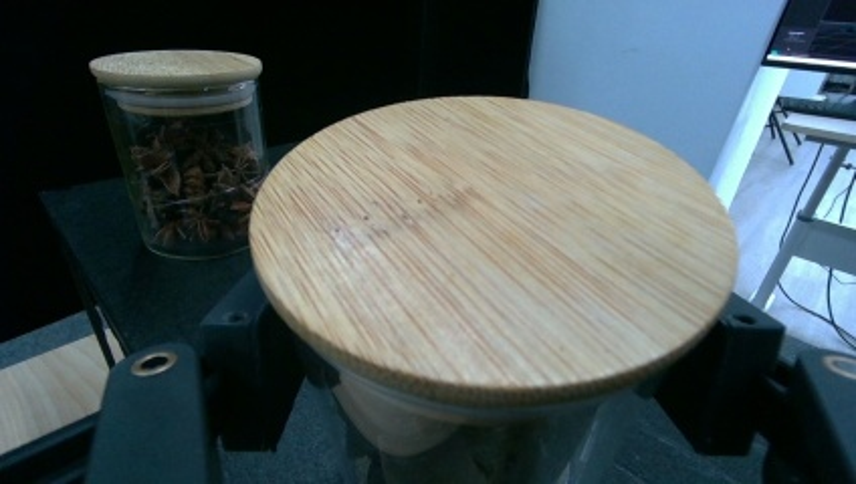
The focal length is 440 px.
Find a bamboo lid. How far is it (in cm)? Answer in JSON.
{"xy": [493, 243], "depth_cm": 6.8}
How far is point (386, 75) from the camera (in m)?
1.357
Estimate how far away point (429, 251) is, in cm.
6.7
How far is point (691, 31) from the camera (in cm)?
133.0
